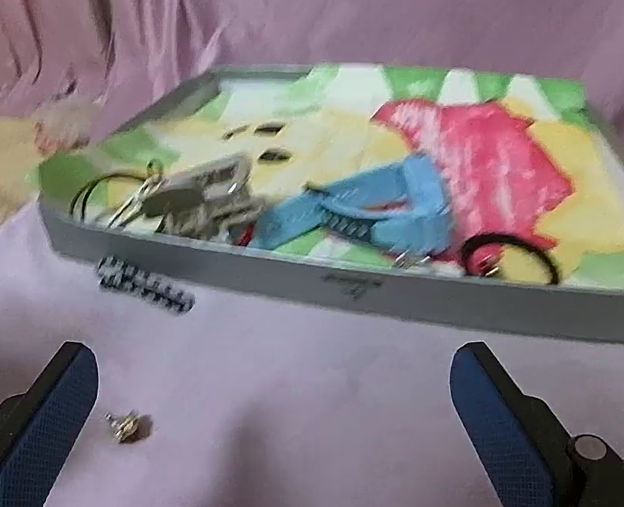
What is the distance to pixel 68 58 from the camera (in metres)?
1.358

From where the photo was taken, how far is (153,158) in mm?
326

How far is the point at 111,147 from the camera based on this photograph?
30.0cm

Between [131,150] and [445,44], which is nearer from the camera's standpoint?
[131,150]

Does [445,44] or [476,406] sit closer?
[476,406]

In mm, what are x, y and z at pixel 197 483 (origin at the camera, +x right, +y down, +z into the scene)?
(-38, 81, 148)

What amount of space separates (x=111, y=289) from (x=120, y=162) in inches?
4.53

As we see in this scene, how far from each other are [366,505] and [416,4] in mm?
951

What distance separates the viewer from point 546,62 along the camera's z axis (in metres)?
0.854

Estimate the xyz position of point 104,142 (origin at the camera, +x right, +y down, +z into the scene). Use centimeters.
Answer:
(-14.2, -7.5, 29.6)

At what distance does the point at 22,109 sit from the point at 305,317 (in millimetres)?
1627

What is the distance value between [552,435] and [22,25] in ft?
6.105

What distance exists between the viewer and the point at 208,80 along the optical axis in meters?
0.409

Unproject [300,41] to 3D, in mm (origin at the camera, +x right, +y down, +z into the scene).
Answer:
(-18, -444, 921)

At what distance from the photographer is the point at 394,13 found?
877 millimetres

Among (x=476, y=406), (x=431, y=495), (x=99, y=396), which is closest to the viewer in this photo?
(x=476, y=406)

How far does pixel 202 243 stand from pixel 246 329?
4.3 centimetres

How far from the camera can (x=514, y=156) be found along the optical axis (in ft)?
1.047

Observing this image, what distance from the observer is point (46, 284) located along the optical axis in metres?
0.230

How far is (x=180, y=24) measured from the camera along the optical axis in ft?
2.862

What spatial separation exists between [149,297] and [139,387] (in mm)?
53

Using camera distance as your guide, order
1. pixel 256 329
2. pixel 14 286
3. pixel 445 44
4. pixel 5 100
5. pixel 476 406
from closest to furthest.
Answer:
pixel 476 406
pixel 256 329
pixel 14 286
pixel 445 44
pixel 5 100
